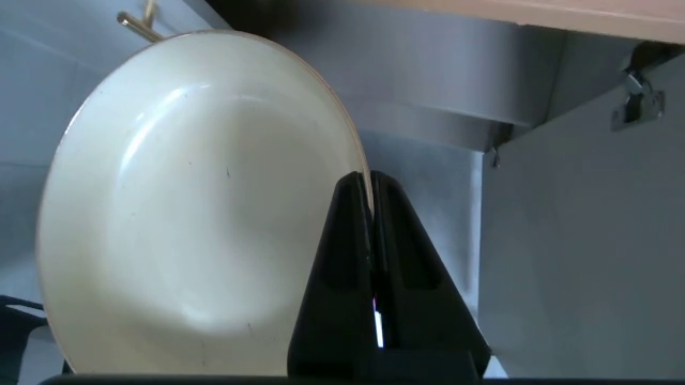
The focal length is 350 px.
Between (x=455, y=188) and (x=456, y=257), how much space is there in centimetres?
18.7

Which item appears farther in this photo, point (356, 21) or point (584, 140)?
point (356, 21)

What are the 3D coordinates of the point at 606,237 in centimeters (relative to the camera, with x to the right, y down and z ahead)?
(26.4, 4.7, 34.3)

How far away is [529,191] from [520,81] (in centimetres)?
16.8

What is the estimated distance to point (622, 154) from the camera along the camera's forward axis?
322 millimetres

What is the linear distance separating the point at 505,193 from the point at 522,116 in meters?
0.180

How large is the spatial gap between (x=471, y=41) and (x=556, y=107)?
0.158 m

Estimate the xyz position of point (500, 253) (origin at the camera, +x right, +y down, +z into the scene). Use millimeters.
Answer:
(311, 123, 679)

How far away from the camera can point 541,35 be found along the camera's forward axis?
0.516 m

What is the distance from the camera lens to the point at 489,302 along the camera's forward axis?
2.404 feet

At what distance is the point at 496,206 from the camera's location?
711 millimetres

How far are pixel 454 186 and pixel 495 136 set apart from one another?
0.218 metres

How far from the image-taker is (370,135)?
978 millimetres

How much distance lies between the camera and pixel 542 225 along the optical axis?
491 mm

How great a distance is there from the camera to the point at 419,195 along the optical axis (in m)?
0.964

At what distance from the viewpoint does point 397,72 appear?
1.793ft

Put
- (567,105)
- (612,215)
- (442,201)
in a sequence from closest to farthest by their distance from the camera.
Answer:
1. (612,215)
2. (567,105)
3. (442,201)

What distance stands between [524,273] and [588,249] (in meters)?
0.188

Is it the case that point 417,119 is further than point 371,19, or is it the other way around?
point 417,119

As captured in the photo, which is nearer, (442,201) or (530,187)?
(530,187)

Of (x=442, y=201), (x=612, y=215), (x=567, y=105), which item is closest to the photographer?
(x=612, y=215)

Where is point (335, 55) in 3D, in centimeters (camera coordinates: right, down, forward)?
(-0.8, -22.0, 56.4)

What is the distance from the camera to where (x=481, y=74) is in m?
0.528
